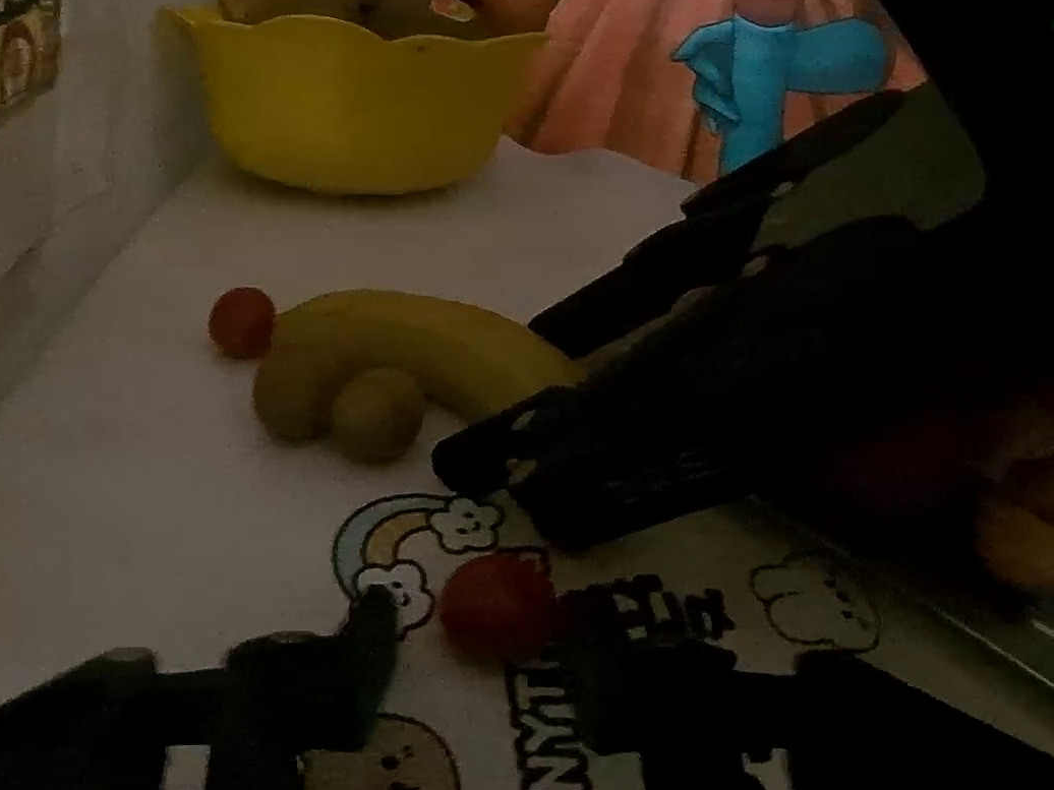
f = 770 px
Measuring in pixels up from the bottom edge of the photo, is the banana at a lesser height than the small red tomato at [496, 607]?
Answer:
no
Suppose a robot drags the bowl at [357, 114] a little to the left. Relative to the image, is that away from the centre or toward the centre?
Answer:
away from the centre
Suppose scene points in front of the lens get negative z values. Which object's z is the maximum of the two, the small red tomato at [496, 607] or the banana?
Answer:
the small red tomato
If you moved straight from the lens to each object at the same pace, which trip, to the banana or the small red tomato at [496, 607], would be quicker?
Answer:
the small red tomato
